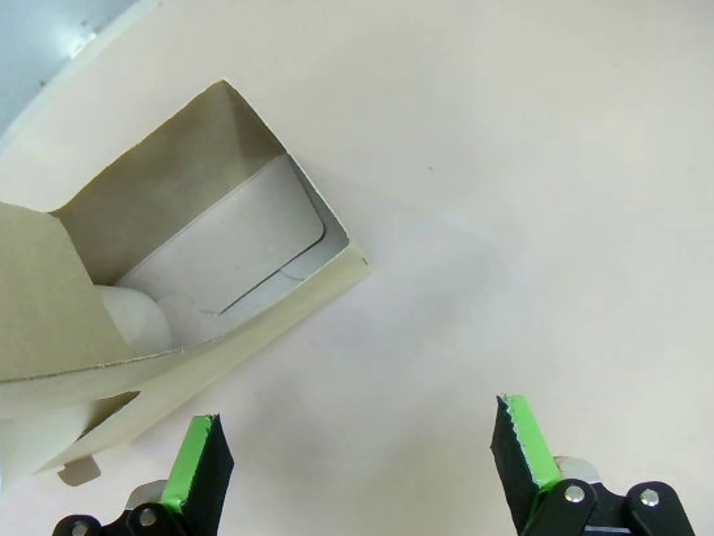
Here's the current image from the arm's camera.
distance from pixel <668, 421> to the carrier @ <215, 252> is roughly 27 centimetres
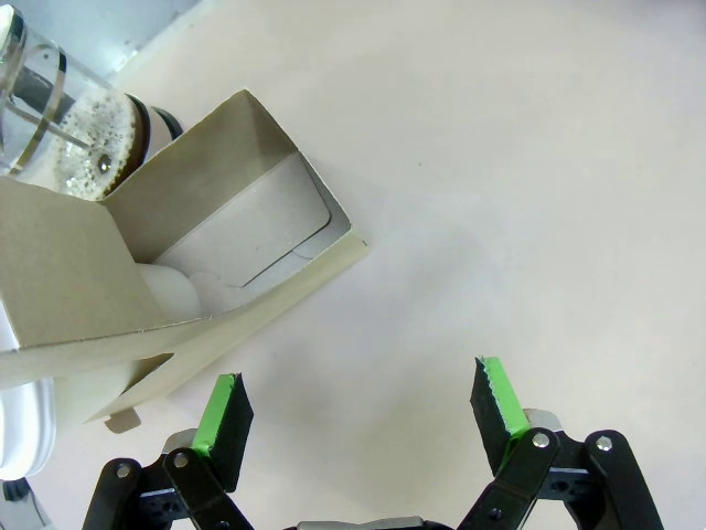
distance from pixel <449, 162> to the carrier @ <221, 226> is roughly 16 centimetres
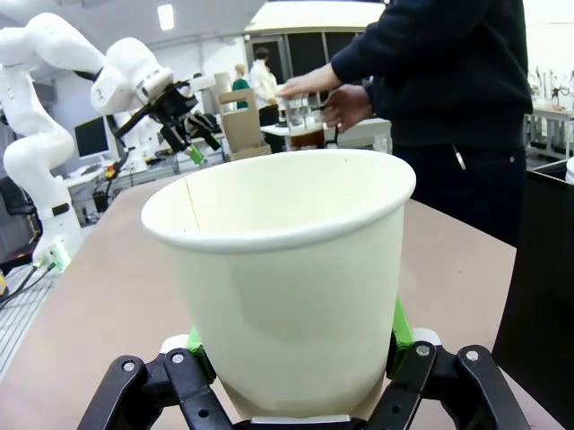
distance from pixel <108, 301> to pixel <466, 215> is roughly 57 centimetres
